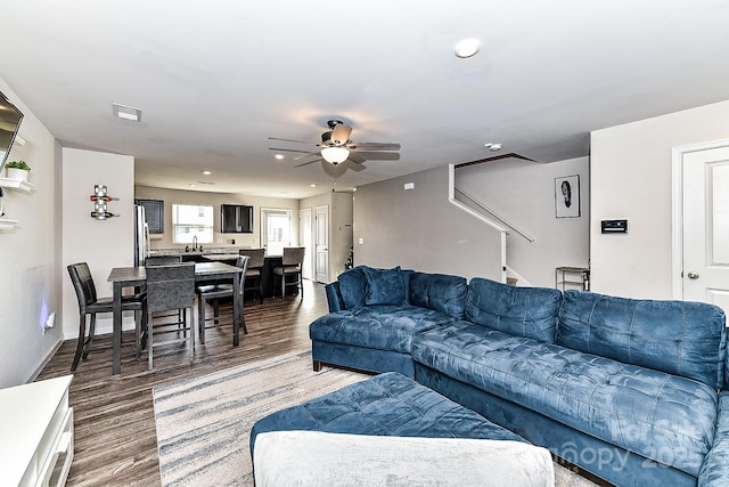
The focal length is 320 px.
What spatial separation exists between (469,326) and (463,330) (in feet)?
0.45

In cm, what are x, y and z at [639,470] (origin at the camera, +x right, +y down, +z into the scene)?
(127, 105, 148)

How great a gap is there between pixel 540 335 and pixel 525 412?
747 mm

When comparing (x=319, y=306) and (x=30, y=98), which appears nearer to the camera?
(x=30, y=98)

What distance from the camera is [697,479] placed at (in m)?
1.32

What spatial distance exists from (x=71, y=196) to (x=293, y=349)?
3443mm

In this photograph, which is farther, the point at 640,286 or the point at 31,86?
the point at 640,286

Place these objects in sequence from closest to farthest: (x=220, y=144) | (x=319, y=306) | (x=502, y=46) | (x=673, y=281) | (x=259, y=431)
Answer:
(x=259, y=431)
(x=502, y=46)
(x=673, y=281)
(x=220, y=144)
(x=319, y=306)

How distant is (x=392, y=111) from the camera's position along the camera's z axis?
9.58 ft

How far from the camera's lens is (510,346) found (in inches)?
89.7

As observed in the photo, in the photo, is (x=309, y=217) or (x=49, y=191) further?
(x=309, y=217)

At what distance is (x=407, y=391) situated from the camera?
1.75m

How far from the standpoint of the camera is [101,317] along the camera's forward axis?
4227mm

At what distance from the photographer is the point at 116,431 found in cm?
213

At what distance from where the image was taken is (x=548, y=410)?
1.75 metres

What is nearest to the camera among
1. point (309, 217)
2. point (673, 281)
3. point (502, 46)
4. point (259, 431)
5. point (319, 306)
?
point (259, 431)

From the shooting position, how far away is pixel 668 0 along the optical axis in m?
1.56

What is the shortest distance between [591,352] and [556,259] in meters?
3.37

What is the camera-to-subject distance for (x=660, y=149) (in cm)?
311

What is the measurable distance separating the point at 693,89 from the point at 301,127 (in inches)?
130

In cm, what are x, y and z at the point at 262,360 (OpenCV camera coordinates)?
(-105, 120, 329)

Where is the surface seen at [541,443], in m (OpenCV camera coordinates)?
(1.00, 1.13, 1.82)

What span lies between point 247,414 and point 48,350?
270 centimetres
